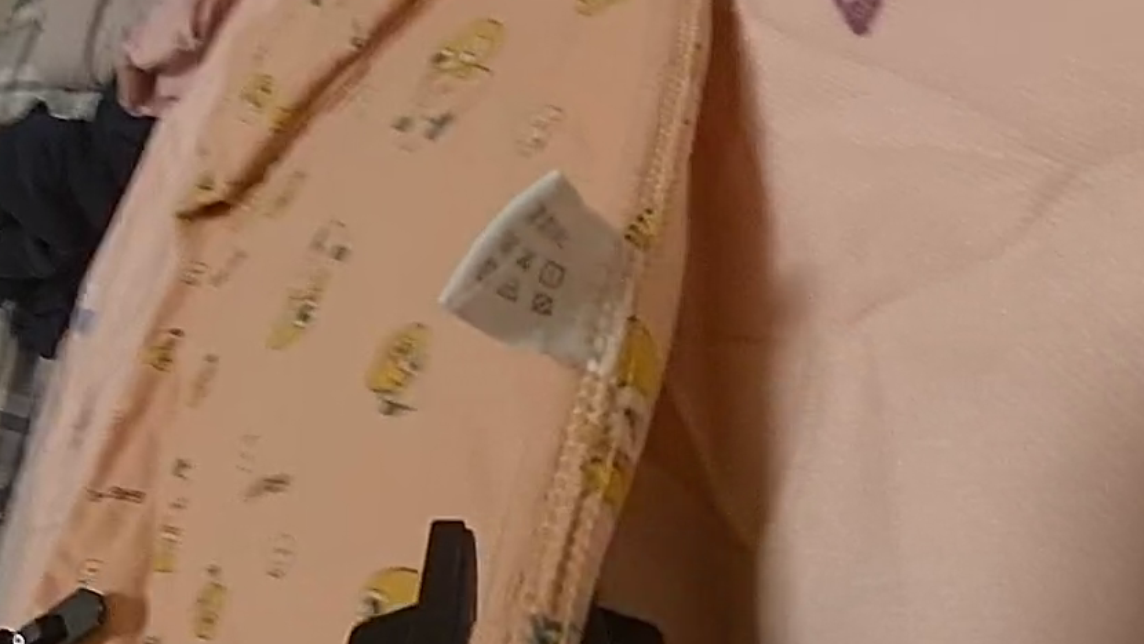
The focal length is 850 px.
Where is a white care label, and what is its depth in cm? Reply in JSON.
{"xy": [542, 269], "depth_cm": 11.0}
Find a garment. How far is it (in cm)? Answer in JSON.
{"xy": [370, 262], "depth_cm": 24.0}
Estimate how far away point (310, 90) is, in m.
0.341
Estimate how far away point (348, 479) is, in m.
0.205
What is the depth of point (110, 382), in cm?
52.1
